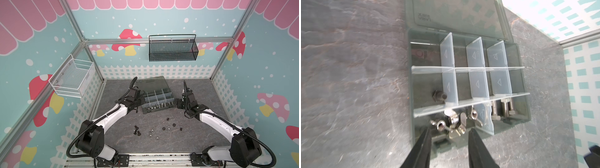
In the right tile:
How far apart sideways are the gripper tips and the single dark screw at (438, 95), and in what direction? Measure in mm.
left: 17 millimeters

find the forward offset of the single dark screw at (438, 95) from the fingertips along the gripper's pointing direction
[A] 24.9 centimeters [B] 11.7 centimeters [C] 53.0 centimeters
[B] 11.7 centimeters

